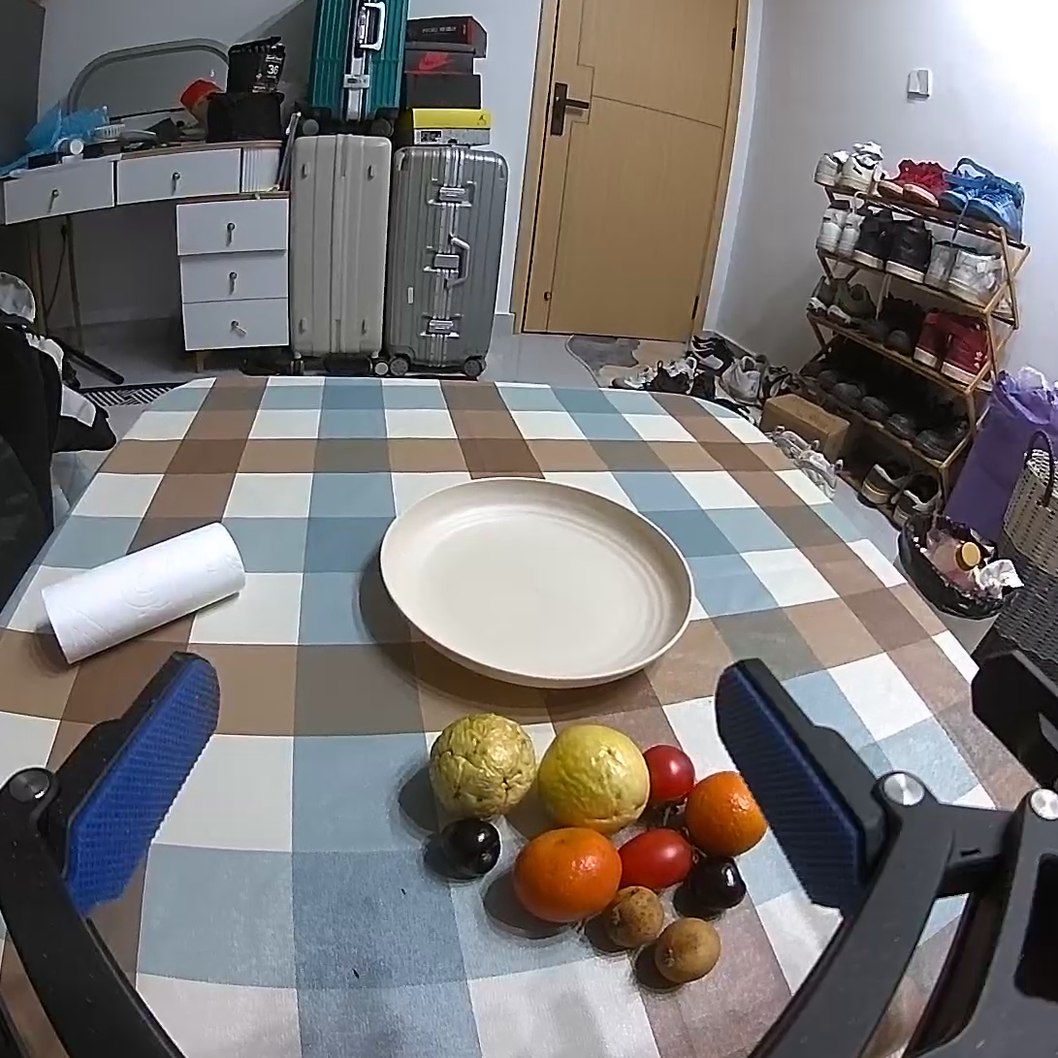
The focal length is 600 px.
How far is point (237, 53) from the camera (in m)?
1.65
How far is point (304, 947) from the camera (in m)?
0.21
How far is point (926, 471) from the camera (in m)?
1.51
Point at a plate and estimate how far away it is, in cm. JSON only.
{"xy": [537, 582], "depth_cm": 45.5}
